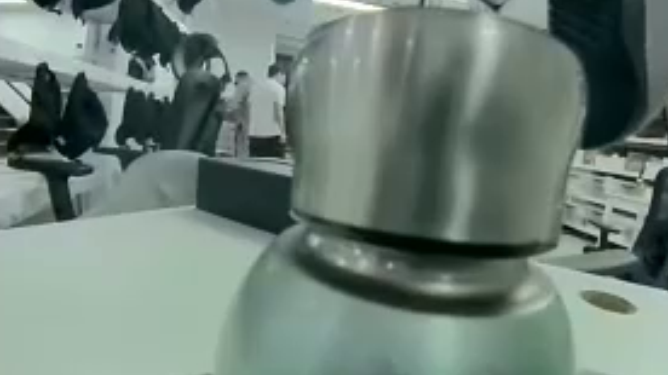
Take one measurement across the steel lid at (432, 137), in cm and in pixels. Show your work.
True span ≈ 4.0 cm
Edge pixels: (420, 242), (448, 9)
Span in pixels = √((448 − 420)² + (242 − 9)²) = 235 px
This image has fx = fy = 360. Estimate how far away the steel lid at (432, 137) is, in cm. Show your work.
Depth = focal length × true span ÷ span in pixels = 360 × 4.0 ÷ 235 = 6.1 cm
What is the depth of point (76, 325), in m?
0.167
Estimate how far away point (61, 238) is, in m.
0.276
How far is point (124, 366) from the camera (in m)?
0.149
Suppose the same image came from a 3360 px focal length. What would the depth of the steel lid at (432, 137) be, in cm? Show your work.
Depth = focal length × true span ÷ span in pixels = 3360 × 4.0 ÷ 235 = 57.2 cm
